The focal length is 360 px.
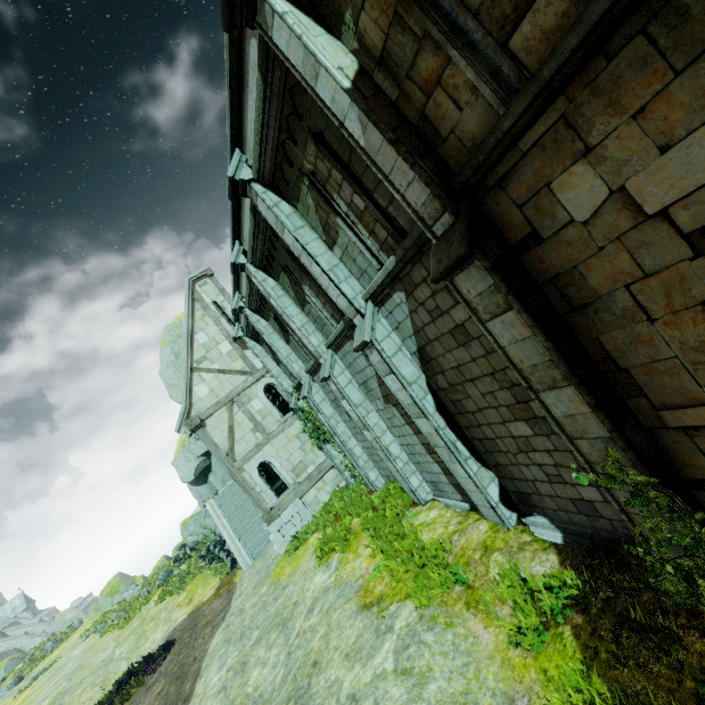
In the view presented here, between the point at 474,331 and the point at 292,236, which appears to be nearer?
the point at 474,331

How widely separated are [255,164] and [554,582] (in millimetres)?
9316

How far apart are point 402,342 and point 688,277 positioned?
4.94 meters

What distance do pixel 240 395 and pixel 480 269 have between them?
1570 cm

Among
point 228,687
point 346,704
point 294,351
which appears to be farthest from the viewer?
point 294,351

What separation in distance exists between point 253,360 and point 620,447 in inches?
656

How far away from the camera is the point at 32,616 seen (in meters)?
68.5

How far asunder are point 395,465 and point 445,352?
17.4ft

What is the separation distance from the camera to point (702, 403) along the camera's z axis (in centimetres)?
380

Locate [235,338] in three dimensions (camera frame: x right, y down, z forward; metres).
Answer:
(-5.87, -0.69, 18.21)

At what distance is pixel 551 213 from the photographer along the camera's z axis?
3977 mm

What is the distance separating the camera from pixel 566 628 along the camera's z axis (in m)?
5.28

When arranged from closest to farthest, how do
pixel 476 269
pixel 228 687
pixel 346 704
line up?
pixel 476 269
pixel 346 704
pixel 228 687

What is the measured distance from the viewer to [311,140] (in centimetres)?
623

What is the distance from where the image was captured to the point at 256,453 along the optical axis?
17.6 meters

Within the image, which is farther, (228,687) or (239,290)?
(239,290)

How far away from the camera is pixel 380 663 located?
260 inches

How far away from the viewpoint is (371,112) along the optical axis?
178 inches

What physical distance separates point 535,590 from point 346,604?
485 centimetres

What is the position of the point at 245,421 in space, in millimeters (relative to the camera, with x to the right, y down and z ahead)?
(-5231, 3379, 17815)

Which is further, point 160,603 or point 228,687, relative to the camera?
point 160,603

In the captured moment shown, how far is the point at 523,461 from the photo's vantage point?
21.9 ft

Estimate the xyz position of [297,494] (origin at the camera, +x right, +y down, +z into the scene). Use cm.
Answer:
(-261, 675, 1736)
